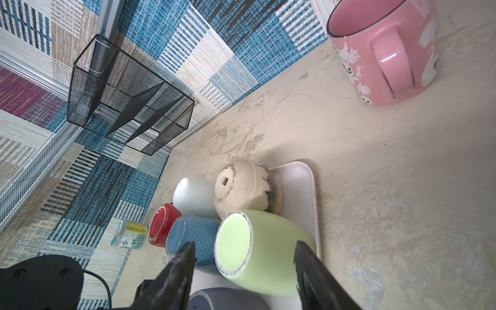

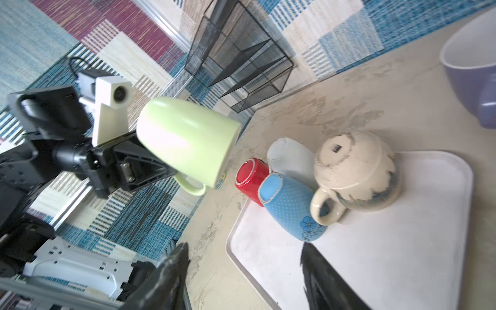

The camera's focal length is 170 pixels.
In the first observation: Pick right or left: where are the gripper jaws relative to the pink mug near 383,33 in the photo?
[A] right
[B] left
B

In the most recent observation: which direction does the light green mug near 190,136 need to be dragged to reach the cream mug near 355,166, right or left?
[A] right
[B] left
A

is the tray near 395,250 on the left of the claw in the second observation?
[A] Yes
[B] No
B

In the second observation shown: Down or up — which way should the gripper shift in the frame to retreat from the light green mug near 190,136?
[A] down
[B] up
A

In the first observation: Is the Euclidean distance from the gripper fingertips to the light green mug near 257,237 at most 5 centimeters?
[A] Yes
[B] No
B

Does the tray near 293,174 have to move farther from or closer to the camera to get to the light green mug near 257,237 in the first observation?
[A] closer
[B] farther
A

